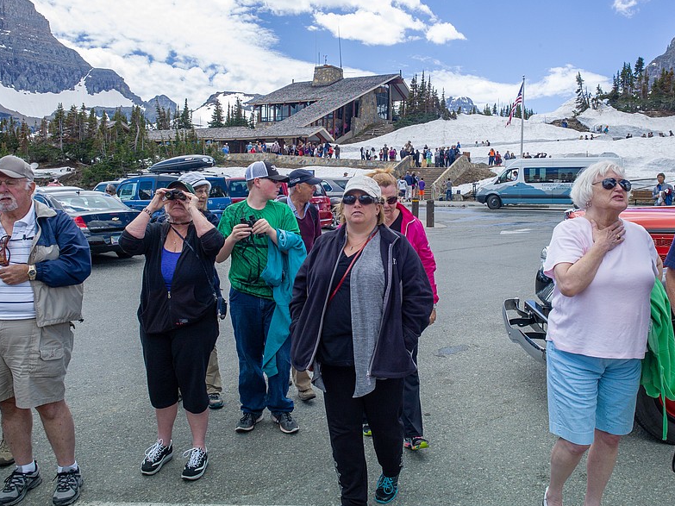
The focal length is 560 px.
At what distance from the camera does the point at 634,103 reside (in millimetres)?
64038

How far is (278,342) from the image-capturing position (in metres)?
3.86

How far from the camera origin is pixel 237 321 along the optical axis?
3917 millimetres

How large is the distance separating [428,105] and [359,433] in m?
73.7

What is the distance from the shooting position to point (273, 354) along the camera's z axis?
388cm

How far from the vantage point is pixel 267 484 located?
3299 mm

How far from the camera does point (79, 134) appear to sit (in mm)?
49413

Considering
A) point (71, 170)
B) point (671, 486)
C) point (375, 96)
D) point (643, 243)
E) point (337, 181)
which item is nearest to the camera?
point (643, 243)

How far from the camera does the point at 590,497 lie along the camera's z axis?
8.93ft

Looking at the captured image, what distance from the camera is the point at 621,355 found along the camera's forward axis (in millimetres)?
2496

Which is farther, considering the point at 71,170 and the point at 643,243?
the point at 71,170

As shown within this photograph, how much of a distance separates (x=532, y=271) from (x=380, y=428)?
776cm

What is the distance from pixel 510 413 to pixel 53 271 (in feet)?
10.3

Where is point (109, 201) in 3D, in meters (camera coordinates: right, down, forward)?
(-4.75, -1.10, 12.08)

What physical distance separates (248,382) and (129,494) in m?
1.00

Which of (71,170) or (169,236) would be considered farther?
(71,170)

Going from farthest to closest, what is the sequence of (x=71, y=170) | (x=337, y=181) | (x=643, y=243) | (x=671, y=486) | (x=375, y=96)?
(x=375, y=96)
(x=71, y=170)
(x=337, y=181)
(x=671, y=486)
(x=643, y=243)

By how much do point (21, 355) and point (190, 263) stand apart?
0.97 m

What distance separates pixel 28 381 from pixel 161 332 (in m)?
0.68

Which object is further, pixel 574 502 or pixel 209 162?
pixel 209 162

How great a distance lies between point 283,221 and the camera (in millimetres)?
4008

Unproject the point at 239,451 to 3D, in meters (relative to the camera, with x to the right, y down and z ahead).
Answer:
(-0.62, 1.25, 3.70)

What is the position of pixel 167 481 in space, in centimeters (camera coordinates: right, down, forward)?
(-96, 130, 336)
